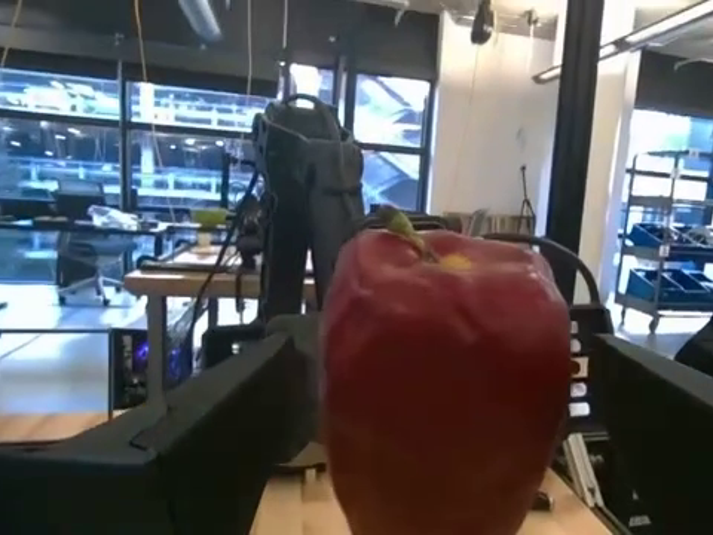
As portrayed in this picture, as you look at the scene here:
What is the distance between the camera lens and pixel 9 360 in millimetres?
3161

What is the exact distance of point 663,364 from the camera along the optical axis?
82 mm

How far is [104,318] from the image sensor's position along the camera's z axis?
3641mm

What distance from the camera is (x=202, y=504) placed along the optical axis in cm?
6.9

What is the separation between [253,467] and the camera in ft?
0.279

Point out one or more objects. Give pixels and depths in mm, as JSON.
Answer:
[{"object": "apple", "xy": [446, 372], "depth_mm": 87}]

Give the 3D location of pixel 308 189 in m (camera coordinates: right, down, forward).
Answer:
(-0.038, -0.063, 0.396)

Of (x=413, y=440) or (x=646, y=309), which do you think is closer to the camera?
(x=413, y=440)

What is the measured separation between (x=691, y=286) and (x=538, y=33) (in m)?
2.548

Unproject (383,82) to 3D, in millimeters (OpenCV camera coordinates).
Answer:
(252, -1647, 4291)

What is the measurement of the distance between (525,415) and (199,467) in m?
0.057

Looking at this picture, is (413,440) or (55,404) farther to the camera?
(55,404)

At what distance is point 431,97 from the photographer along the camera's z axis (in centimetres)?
430.6

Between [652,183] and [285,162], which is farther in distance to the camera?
[652,183]

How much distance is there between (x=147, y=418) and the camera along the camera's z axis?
68 millimetres

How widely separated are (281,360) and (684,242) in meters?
4.796

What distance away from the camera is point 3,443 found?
2.029ft

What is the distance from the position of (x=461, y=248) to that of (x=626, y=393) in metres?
0.043
